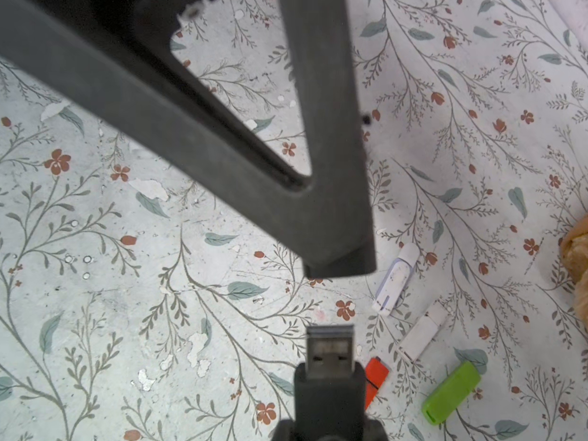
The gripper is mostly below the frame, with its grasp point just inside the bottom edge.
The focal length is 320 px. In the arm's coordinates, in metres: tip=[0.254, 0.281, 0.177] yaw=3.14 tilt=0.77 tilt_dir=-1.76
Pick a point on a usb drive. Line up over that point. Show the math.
Usb drive: at (328, 404)
Spot straight below the gripper: (331, 440)
Gap right in the picture ≈ -0.003 m
Gap up in the picture ≈ 0.011 m
Picture right, in the arm's axes = (cos(yaw), sin(yaw)) = (cos(3.14), sin(3.14)) = (-1.000, 0.002)
Picture up, in the arm's axes = (-sin(yaw), cos(yaw)) = (-0.002, -1.000)
Move = gap right × picture right + gap up × picture up = -0.003 × (-1.000, 0.002) + 0.011 × (-0.002, -1.000) = (0.003, -0.011) m
Target = tip + move = (0.254, 0.281) + (0.003, -0.011) = (0.257, 0.270) m
Length of the move = √(0.003² + (-0.011)²) = 0.011 m
Lined up before the move (within 0.02 m)? 0.011 < 0.02, so yes
